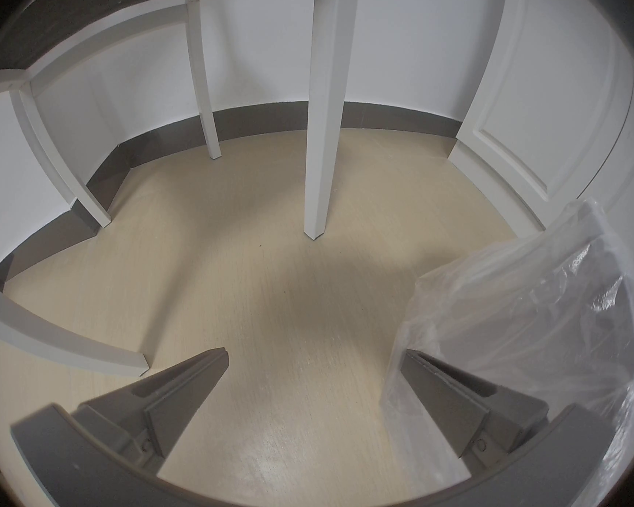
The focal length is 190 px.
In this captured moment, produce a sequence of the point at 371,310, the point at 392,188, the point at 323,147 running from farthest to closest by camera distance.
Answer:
the point at 392,188 > the point at 371,310 > the point at 323,147

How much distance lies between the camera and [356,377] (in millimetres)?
203

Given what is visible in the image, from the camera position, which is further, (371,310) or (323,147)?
(371,310)

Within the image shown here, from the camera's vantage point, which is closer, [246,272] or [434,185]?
[246,272]

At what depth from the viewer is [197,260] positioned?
0.886 feet

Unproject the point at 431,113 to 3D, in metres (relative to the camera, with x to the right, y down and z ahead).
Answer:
(0.466, -0.572, 0.592)

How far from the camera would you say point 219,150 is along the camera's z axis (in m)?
0.424

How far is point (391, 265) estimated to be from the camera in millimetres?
296

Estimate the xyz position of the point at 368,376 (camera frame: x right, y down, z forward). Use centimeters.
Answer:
(6.4, 15.1, 20.4)

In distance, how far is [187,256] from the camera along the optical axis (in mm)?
273

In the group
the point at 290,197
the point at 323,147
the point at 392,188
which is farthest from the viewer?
the point at 392,188

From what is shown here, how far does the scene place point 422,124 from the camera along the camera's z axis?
2.077 ft

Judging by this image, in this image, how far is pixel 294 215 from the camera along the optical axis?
0.335 metres

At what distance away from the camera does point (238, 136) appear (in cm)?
49.7

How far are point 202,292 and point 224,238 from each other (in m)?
0.098

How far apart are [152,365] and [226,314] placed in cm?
13.3

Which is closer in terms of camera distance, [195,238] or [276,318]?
[276,318]

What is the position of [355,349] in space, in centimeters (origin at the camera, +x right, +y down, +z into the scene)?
(4.9, 12.2, 22.2)

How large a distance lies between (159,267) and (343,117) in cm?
66.6

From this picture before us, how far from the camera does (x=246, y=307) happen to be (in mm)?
239

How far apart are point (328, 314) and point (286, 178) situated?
30.0 cm

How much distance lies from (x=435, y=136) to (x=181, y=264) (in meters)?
1.005

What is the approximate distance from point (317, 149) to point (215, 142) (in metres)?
0.376
